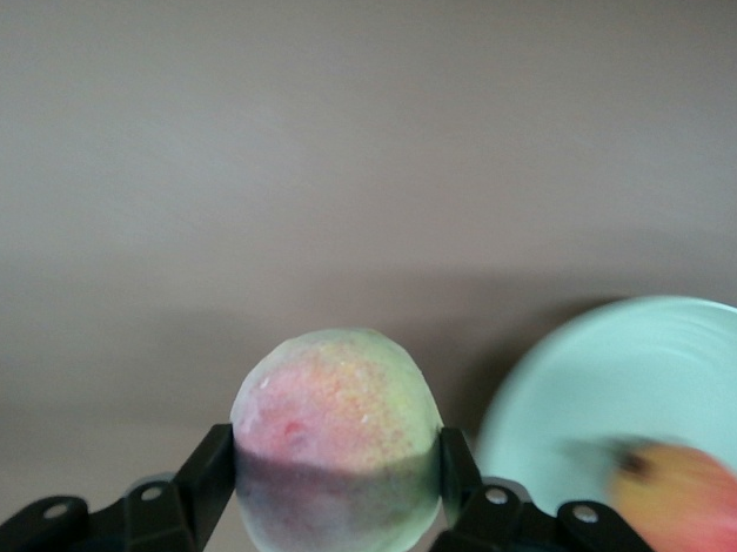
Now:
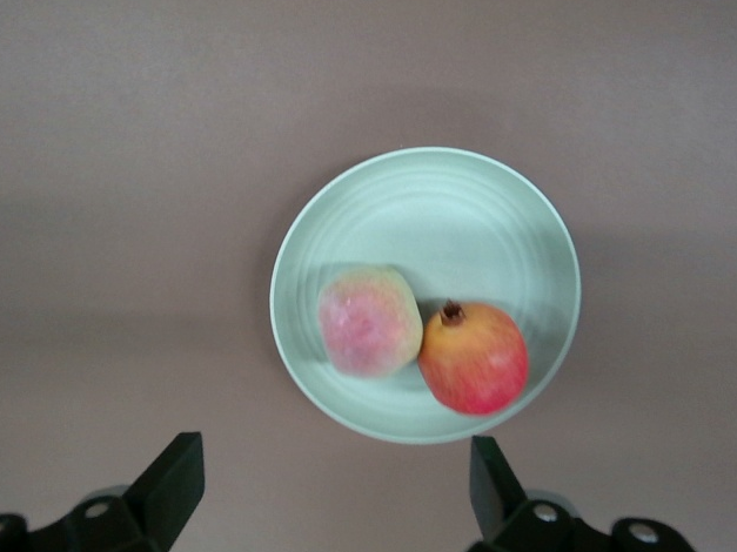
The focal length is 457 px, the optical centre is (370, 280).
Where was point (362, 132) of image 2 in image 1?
[570, 272]
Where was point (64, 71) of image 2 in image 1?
[259, 217]
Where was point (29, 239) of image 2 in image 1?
[202, 389]
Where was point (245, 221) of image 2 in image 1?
[438, 368]
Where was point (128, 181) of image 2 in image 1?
[315, 327]
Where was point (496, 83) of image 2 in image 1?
[716, 219]
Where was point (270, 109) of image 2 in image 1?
[474, 251]
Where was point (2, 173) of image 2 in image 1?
[183, 321]
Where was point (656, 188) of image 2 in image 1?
out of view
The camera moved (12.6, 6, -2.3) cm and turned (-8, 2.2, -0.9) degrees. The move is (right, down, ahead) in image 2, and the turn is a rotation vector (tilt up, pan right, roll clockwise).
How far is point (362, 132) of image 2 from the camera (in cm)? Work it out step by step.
Same point in image 1: (570, 272)
Lens distortion: small
Corrected for the turn = (570, 272) rotated by (8, -2.2, 0.9) degrees = (552, 211)
Shift in x = 552 - 362 = 190 px
Pixels from centre = 552 - 370 = 182 px
Depth = (focal length · move right - pixels from centre · move ahead) / shift = (457 · 12.6 - 182 · (-2.3)) / 190 = (5758.2 - (-418.6)) / 190 = 6176.8 / 190 = 32.5 cm
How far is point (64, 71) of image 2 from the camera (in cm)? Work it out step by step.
Same point in image 1: (259, 217)
Lens distortion: small
Corrected for the turn = (259, 217) rotated by (8, -2.2, 0.9) degrees = (238, 147)
Shift in x = 238 - 64 = 174 px
Pixels from centre = 238 - 370 = -132 px
Depth = (focal length · move right - pixels from centre · move ahead) / shift = (457 · 12.6 - (-132) · (-2.3)) / 174 = (5758.2 - 303.6) / 174 = 5454.6 / 174 = 31.3 cm
